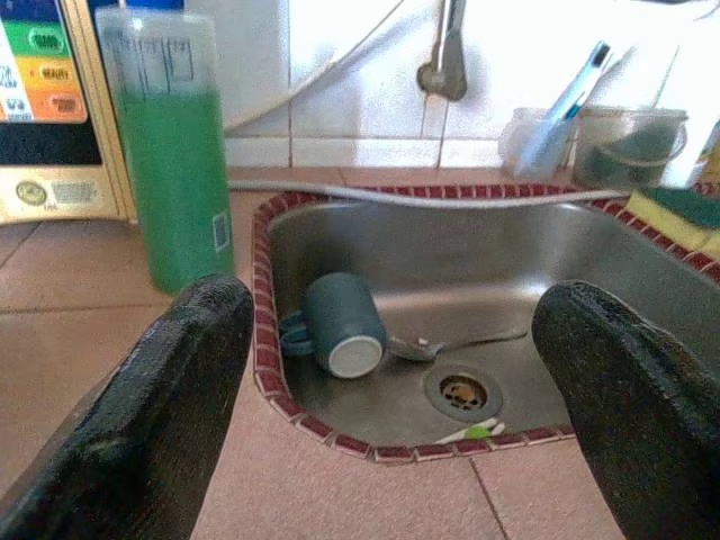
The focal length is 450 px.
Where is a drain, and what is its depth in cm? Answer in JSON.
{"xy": [464, 393], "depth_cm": 48.2}
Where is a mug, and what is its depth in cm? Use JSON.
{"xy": [339, 326], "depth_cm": 44.9}
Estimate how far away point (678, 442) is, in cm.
6.1
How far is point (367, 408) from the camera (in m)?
0.45
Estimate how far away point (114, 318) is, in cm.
28.6
